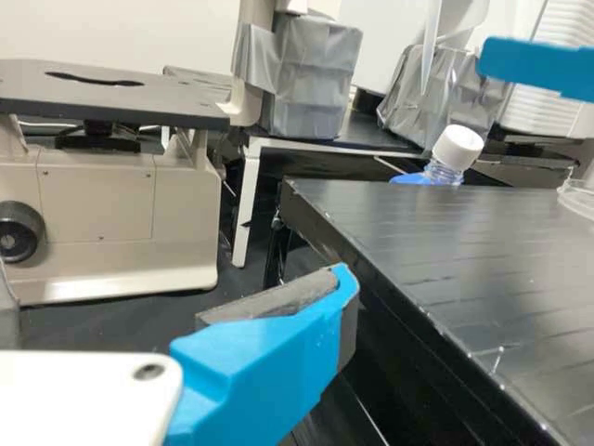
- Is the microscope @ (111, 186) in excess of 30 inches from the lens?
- no
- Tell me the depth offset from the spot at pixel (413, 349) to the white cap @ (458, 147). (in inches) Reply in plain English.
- By about 7.5 inches.
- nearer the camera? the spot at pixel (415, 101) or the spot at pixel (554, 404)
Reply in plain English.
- It looks like the spot at pixel (554, 404) is nearer.
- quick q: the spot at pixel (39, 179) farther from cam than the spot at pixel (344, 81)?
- no
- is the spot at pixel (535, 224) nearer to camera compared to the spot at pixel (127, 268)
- yes
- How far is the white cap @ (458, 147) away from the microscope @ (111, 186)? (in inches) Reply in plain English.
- Roughly 12.2 inches in a straight line.
